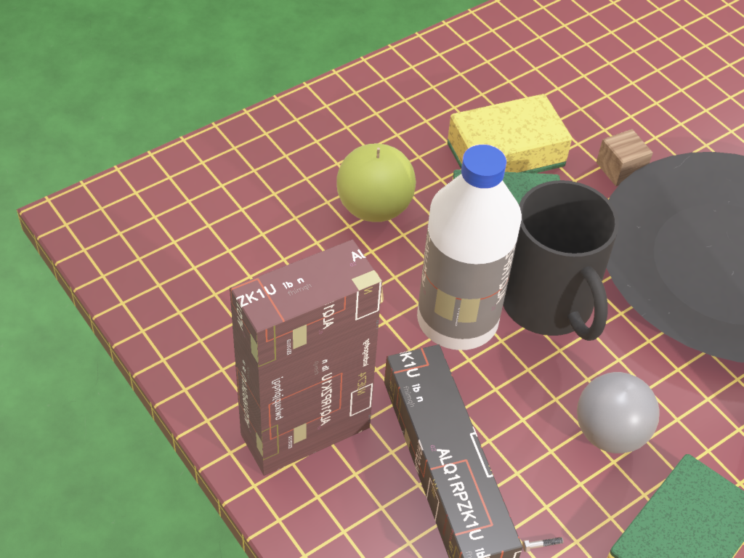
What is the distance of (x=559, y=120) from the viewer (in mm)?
1072

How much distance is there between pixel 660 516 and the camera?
2.776 ft

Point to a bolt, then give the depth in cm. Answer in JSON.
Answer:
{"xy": [540, 543], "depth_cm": 85.2}

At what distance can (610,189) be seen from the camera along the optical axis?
1.075m

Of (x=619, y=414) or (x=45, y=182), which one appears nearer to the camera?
(x=619, y=414)

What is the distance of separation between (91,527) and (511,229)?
3.016 feet

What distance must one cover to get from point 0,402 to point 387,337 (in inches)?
35.54

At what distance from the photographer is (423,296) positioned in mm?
940

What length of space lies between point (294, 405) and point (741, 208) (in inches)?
18.39

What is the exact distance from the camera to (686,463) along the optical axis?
87.4cm

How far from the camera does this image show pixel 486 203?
2.781 feet

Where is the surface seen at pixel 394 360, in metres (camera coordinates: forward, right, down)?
(0.905, 0.017, 0.061)

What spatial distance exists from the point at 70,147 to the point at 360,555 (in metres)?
1.309

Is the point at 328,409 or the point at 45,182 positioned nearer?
the point at 328,409

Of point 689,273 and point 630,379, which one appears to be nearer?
point 630,379

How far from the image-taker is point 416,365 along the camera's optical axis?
2.961ft

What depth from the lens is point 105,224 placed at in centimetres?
102.3

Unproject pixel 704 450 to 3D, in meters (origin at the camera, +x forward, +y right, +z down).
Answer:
(0.913, 0.251, 0.129)

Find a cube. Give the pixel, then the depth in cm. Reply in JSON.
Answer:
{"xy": [623, 155], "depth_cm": 105.6}
